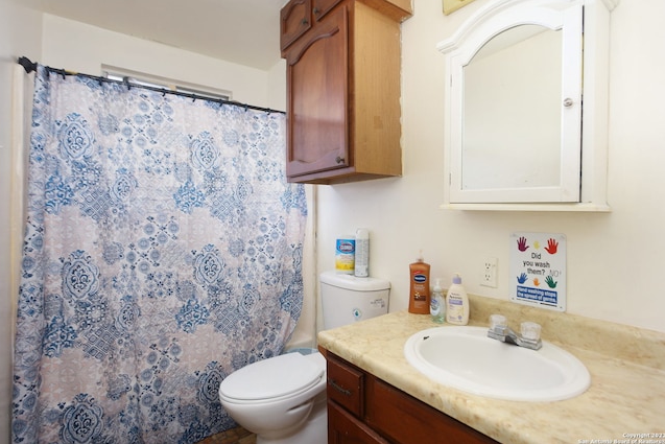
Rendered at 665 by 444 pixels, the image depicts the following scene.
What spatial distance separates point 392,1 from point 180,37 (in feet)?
4.74

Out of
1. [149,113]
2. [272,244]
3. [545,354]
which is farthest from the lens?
[272,244]

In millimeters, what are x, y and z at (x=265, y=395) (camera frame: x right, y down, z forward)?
(-267, 693, 1262)

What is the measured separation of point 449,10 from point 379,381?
1.31 m

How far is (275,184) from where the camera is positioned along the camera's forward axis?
1940 mm

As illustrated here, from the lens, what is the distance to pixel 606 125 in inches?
33.1

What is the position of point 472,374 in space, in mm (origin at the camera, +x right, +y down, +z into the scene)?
(420, 457, 945)

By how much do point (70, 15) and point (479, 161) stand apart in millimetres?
2320

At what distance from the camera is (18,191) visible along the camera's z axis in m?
1.31

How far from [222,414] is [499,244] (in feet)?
5.61

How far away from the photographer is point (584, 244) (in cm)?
89

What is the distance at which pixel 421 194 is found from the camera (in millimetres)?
1320

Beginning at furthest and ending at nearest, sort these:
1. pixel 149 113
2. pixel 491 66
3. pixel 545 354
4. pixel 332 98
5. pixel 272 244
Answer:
1. pixel 272 244
2. pixel 149 113
3. pixel 332 98
4. pixel 491 66
5. pixel 545 354

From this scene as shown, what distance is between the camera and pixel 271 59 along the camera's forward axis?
90.4 inches

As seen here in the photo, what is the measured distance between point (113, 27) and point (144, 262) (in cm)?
147

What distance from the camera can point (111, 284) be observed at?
1.49 metres

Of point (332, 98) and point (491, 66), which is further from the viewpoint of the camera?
point (332, 98)

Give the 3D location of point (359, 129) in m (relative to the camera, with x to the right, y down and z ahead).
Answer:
(0.11, -0.37, 1.24)

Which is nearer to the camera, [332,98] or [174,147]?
[332,98]

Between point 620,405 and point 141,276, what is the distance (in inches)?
70.1

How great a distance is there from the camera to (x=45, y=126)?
1.36m

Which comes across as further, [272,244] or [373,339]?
[272,244]

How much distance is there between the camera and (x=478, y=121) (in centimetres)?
105
